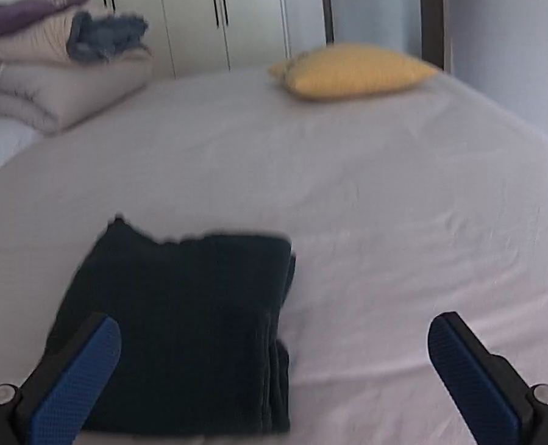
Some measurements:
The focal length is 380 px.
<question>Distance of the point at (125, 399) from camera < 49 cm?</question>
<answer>Yep.</answer>
